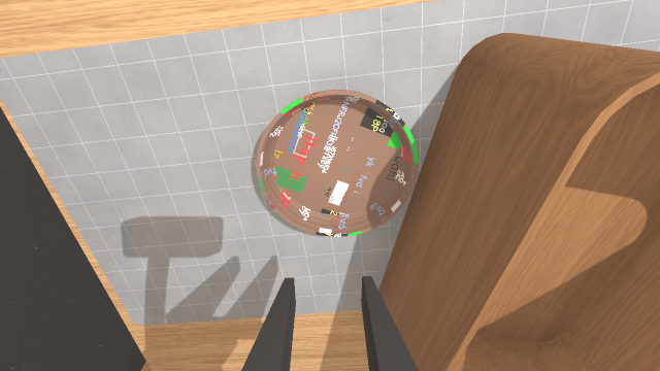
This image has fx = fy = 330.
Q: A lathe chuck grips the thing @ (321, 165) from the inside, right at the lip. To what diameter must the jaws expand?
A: roughly 11.4cm
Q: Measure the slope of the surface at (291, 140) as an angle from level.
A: roughly 0°
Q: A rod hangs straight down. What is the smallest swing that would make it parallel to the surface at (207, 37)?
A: roughly 90°
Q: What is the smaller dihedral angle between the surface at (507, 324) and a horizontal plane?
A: roughly 0°
